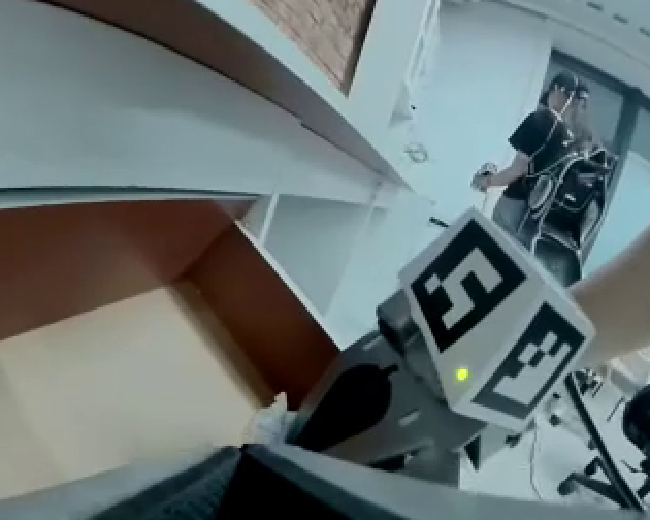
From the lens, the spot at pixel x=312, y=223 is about 0.76 m away.
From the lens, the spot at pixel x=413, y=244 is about 1.72 m away.
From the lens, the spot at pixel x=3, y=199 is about 0.09 m away.
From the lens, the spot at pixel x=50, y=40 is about 0.08 m away.
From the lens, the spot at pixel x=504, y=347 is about 0.11 m away.
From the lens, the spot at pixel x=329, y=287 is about 0.86 m away.
